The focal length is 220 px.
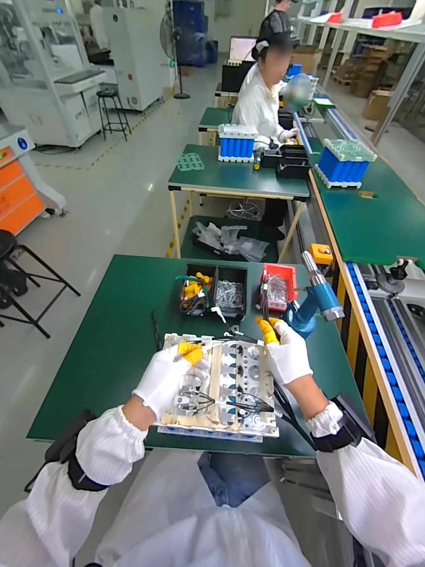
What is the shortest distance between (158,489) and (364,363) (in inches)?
24.67

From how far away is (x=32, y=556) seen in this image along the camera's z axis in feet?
0.857

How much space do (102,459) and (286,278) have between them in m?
0.704

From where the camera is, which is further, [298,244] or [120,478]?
[298,244]

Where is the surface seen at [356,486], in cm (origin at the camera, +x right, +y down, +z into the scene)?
(19.9, 27.9, 30.1)

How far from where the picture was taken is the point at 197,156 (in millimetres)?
1605

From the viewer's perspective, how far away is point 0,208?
1971 mm

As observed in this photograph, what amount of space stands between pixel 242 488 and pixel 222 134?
5.754ft

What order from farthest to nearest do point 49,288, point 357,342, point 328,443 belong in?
point 49,288, point 357,342, point 328,443

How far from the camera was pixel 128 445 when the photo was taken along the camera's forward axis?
0.304 meters

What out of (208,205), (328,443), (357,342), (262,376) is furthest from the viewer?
(208,205)

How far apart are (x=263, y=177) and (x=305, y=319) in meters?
1.339

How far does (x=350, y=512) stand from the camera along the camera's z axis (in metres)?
0.294

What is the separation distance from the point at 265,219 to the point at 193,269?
64.85 inches

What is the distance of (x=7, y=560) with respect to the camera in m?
0.256

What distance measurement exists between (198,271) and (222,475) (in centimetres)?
57.1

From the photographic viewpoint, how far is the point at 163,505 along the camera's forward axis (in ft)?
1.445

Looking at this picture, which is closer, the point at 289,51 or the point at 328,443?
the point at 328,443

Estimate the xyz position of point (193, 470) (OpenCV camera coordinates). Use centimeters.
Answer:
(-4.4, 44.1, 51.6)

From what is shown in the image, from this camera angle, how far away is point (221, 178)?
1.665 meters

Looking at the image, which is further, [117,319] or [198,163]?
[198,163]

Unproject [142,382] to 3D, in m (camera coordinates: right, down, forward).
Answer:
(-0.112, 0.158, 0.349)

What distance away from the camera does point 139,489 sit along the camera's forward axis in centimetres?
49.5
